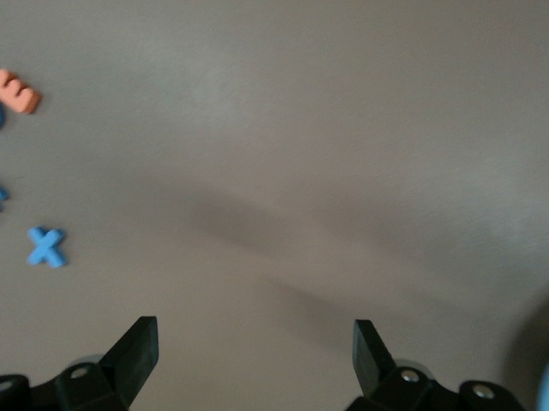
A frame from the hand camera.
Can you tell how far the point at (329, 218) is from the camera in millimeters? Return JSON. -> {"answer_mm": 249}
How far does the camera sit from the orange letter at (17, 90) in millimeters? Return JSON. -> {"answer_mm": 254}
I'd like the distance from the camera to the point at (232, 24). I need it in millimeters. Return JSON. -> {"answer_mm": 234}
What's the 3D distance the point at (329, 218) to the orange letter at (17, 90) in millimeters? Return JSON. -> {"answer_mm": 259}
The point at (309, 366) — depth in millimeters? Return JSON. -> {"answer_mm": 271}
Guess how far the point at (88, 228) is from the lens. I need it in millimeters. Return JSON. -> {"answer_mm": 274}
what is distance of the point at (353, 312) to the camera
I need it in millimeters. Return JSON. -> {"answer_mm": 259}
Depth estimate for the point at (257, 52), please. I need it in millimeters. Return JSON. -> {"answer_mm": 235}
